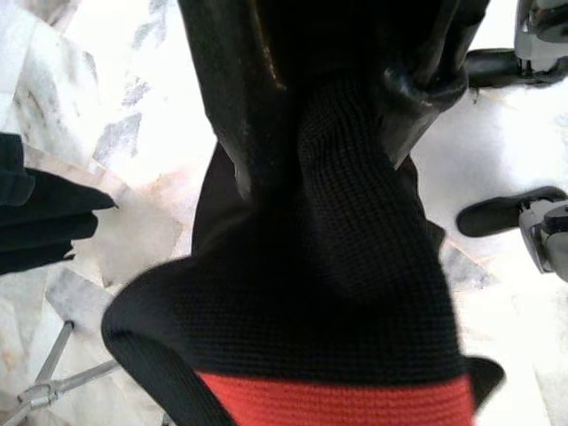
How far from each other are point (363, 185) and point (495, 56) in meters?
0.708

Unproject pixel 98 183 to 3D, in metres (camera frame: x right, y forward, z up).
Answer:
(-0.496, 0.943, 0.092)

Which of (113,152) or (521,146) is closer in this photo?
(521,146)

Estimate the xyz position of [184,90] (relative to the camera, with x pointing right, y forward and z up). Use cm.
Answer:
(-24.0, 84.3, 30.1)

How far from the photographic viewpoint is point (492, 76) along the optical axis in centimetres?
61.4

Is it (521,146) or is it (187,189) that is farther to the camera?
(187,189)

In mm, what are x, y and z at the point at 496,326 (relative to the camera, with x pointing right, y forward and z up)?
(427, 716, -220)

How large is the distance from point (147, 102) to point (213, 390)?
3.047 ft

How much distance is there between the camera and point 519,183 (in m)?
0.650

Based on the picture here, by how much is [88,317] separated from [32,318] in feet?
0.719

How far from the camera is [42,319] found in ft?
3.516

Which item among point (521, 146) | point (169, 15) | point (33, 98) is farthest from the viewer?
point (33, 98)

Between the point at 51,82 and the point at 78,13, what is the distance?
7.52 inches

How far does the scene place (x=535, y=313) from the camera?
2.260ft

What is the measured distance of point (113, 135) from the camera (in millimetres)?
911

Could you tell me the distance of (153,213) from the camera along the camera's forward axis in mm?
911

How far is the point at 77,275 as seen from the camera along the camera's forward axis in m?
1.008

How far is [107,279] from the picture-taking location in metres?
0.981

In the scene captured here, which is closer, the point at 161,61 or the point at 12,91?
the point at 161,61

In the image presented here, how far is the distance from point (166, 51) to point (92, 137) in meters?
0.300

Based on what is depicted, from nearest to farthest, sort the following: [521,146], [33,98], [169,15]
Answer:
[521,146]
[169,15]
[33,98]

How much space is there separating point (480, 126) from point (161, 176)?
71.4 cm

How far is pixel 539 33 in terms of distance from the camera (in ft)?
1.229
